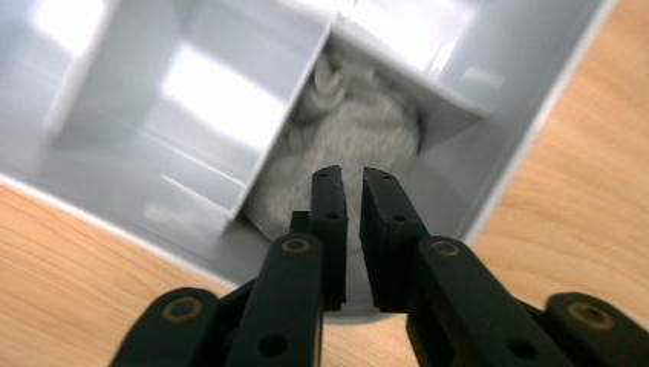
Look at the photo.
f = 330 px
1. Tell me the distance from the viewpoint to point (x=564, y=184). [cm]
Roughly 17.2 centimeters from the viewpoint.
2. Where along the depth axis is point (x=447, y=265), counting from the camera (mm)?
64 millimeters from the camera.
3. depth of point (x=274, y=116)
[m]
It's 0.159 meters away.
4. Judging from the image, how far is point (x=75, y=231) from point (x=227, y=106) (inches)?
roughly 3.8 inches
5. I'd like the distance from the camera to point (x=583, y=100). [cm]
Around 16.7 centimeters.
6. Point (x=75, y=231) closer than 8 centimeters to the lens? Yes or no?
No
